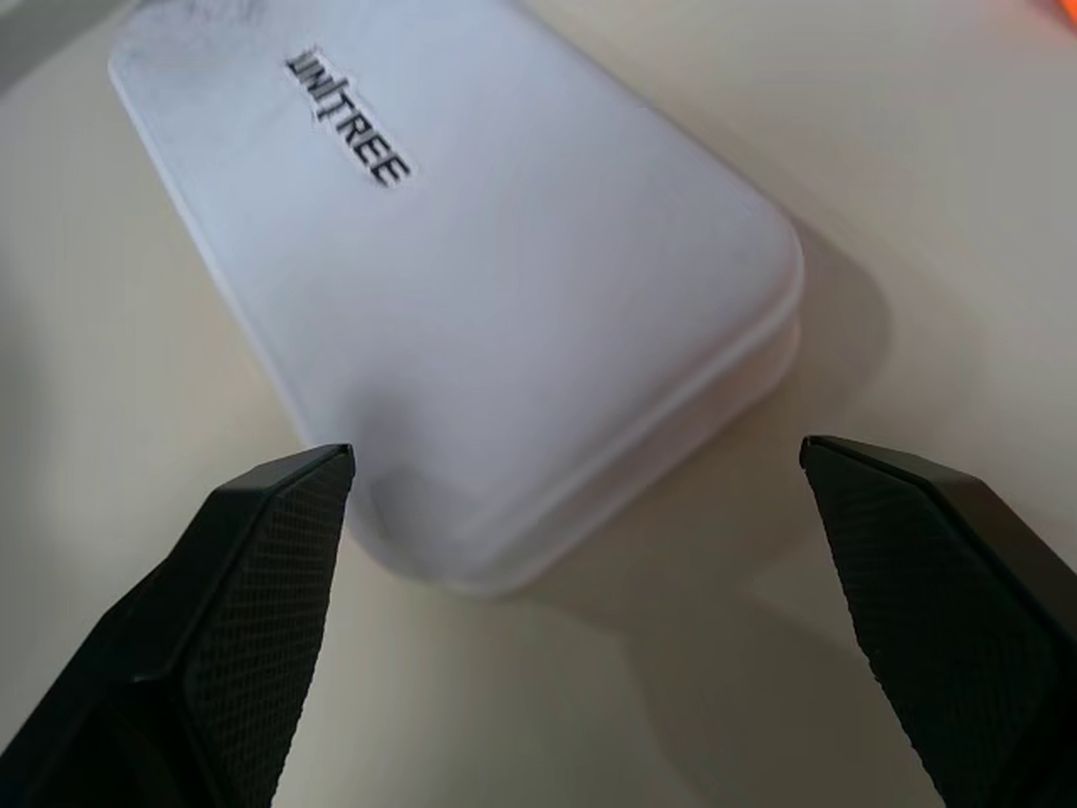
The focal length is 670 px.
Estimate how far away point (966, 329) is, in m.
0.12
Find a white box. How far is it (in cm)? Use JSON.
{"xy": [522, 295], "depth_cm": 10.9}
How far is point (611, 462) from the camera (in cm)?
9.9
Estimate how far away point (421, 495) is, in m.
0.10
